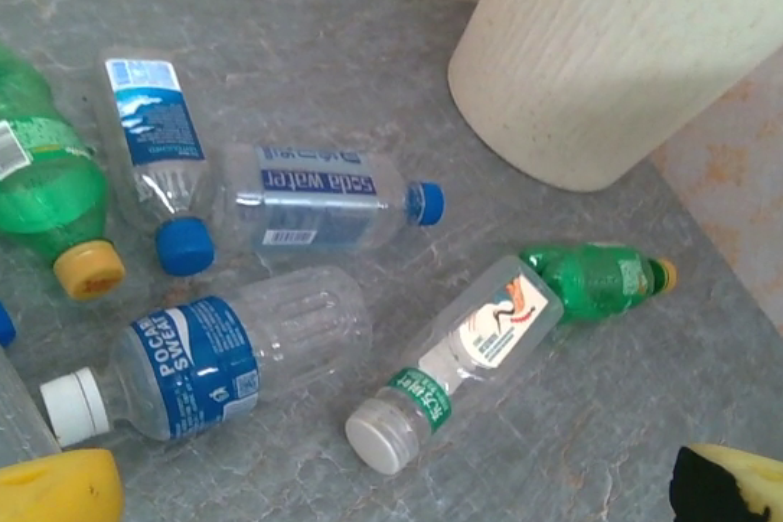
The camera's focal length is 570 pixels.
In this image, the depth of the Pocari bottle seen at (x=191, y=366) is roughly 25.6 centimeters.
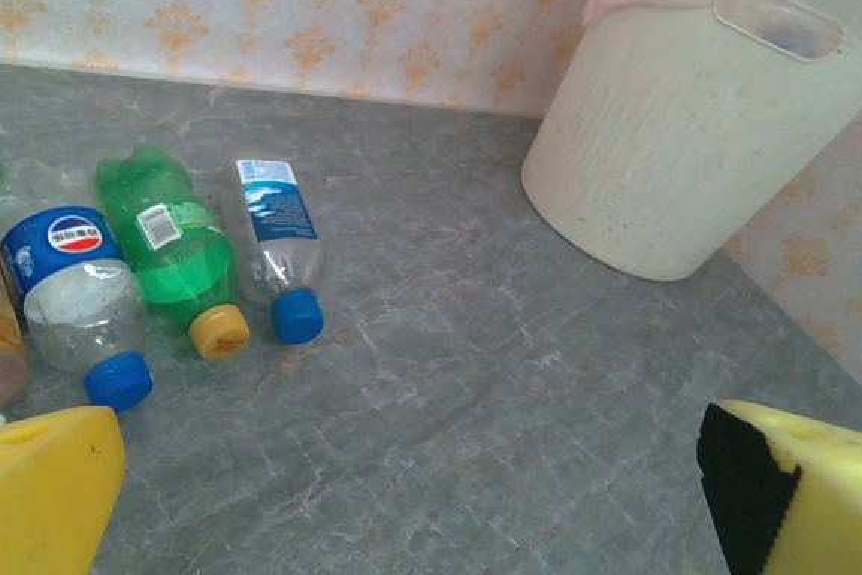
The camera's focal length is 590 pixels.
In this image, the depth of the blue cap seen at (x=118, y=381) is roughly 29.3 centimeters.
